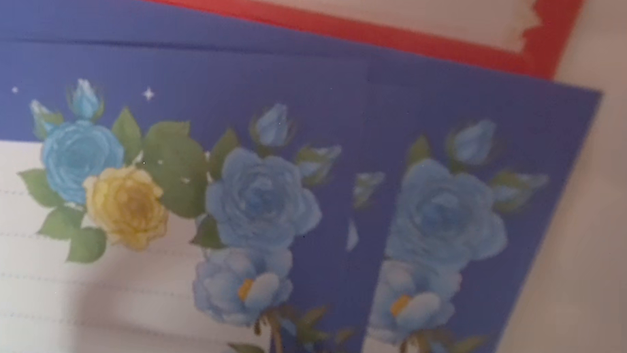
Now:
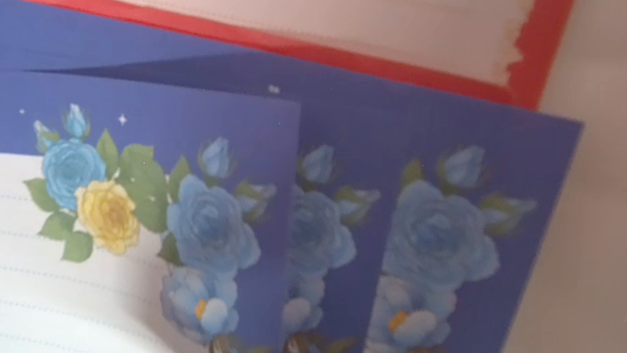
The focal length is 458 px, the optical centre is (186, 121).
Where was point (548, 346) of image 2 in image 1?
[540, 341]
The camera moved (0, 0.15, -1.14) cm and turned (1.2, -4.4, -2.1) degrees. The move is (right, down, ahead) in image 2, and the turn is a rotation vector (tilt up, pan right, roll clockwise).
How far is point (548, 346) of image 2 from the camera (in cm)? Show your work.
Match in image 1: (540, 341)
Lens distortion: small, but non-square pixels can throw off triangulation
Estimated depth ≈ 9.9 cm
